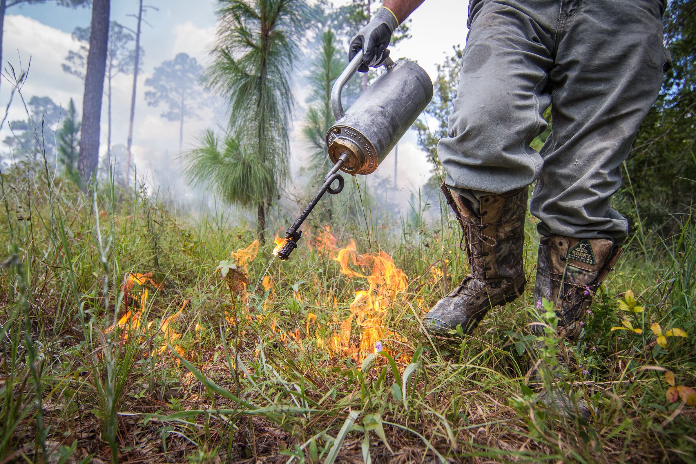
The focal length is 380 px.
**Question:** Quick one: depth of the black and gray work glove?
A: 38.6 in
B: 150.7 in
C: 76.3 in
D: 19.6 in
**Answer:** A

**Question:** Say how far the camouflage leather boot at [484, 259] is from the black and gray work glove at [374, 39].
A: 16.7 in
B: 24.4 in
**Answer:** B

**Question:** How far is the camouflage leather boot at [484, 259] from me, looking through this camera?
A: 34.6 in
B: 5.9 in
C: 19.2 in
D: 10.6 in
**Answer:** A

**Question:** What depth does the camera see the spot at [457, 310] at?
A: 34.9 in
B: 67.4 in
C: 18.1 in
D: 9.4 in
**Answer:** A

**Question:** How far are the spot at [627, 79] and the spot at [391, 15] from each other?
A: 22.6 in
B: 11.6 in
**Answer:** A

